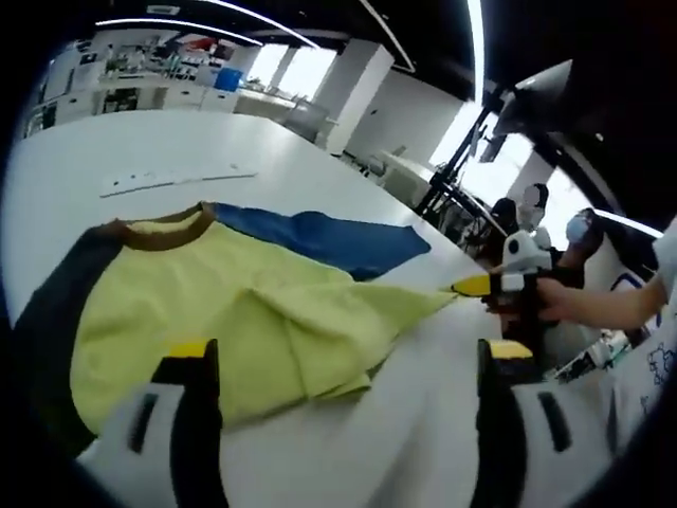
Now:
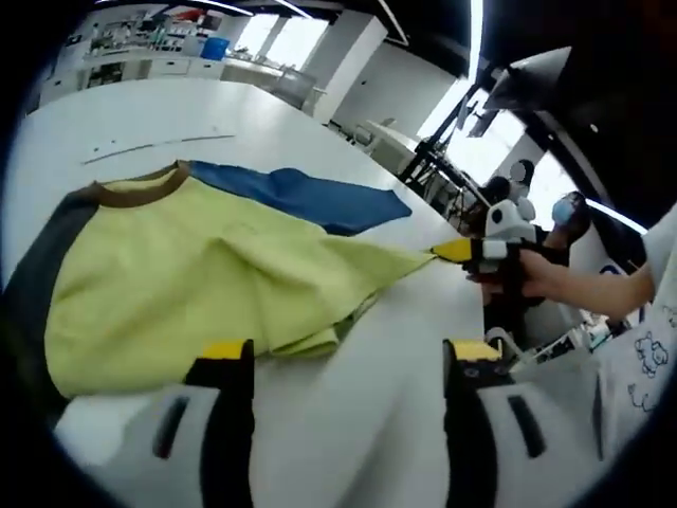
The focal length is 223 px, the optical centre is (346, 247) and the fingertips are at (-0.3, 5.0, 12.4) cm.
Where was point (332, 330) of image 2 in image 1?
[365, 376]
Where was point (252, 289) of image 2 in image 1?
[287, 342]
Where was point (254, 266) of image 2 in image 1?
[287, 317]
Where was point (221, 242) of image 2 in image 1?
[252, 293]
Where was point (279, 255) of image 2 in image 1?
[310, 305]
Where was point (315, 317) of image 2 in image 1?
[348, 365]
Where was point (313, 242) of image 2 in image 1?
[341, 291]
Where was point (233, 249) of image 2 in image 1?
[264, 300]
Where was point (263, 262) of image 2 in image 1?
[295, 313]
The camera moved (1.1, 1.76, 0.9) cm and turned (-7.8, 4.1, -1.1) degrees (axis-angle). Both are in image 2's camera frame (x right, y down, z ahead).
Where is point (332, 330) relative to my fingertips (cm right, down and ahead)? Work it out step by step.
In image 1: (365, 376)
Lens distortion: too large to triangulate
Depth by eye ≈ 14.6 cm
Right of the camera ≈ -1.0 cm
Down from the camera ≈ 5.7 cm
Offset = (right, down, depth) - fingertips = (-1.0, 5.7, 14.6) - (-0.3, 5.0, 12.4) = (-0.7, 0.7, 2.2) cm
Would the fingertips close on that exact spot? no
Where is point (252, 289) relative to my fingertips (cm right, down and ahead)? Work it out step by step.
In image 1: (287, 342)
Lens distortion: too large to triangulate
Depth by eye ≈ 16.2 cm
Right of the camera ≈ -7.4 cm
Down from the camera ≈ 3.3 cm
Offset = (right, down, depth) - fingertips = (-7.4, 3.3, 16.2) - (-0.3, 5.0, 12.4) = (-7.1, -1.7, 3.8) cm
Would the fingertips close on that exact spot? no
